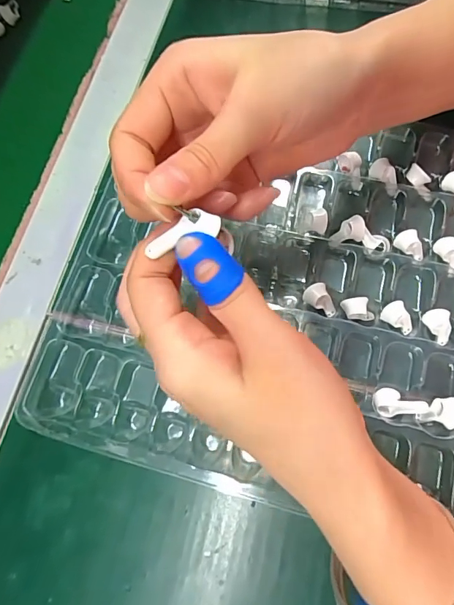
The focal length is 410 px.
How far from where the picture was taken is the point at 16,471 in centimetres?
27.7

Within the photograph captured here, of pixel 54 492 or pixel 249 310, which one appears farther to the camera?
pixel 54 492

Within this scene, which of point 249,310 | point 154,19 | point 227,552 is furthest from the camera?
point 154,19

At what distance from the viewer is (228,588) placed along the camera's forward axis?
0.248 metres

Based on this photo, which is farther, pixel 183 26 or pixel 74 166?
pixel 183 26

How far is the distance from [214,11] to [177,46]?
261mm

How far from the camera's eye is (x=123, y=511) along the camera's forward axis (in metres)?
0.266

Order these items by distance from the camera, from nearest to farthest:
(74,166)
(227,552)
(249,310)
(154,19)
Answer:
(249,310) < (227,552) < (74,166) < (154,19)

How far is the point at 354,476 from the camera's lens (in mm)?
142

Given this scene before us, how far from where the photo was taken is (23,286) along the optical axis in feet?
1.003

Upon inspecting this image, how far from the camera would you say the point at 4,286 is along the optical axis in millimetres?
307

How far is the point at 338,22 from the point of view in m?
0.338

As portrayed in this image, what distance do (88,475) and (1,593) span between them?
73 mm

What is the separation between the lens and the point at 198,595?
25.0cm

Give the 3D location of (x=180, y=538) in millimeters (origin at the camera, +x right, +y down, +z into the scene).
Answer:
(-25, 134, 258)

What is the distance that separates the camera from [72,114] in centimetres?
33.3

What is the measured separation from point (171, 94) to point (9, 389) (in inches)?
8.85

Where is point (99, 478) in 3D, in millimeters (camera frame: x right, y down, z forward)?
(-75, 105, 273)

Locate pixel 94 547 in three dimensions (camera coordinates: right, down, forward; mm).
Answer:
(-74, 139, 263)

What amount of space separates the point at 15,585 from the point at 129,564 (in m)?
0.066

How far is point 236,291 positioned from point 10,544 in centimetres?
22.6

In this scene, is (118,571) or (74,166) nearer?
(118,571)

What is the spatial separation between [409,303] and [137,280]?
0.173m
